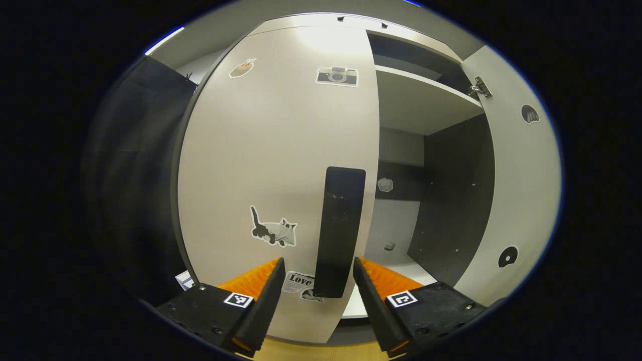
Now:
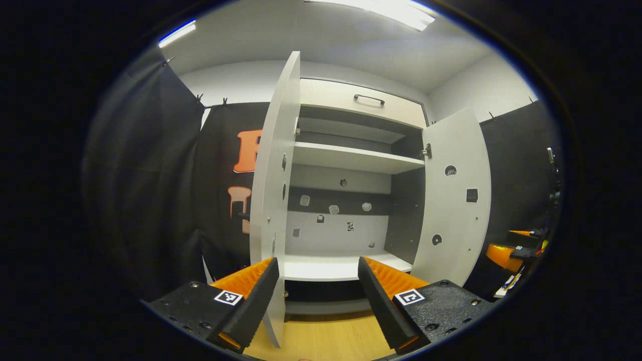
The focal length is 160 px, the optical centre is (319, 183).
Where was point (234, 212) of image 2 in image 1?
hidden
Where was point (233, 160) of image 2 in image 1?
hidden
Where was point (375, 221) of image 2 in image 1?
[397, 209]
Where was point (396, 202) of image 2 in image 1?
[433, 180]
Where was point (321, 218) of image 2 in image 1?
hidden
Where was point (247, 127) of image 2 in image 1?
hidden
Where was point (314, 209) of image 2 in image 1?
hidden
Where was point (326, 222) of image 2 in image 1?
hidden
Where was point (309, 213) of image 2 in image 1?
hidden
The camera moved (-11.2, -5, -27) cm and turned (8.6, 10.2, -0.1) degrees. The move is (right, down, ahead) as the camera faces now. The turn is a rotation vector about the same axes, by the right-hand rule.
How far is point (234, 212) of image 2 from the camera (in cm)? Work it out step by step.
In image 1: hidden, so can't triangulate
Estimated depth ≈ 83.6 cm
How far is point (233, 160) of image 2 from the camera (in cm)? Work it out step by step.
In image 1: hidden, so can't triangulate
Estimated depth ≈ 85.2 cm
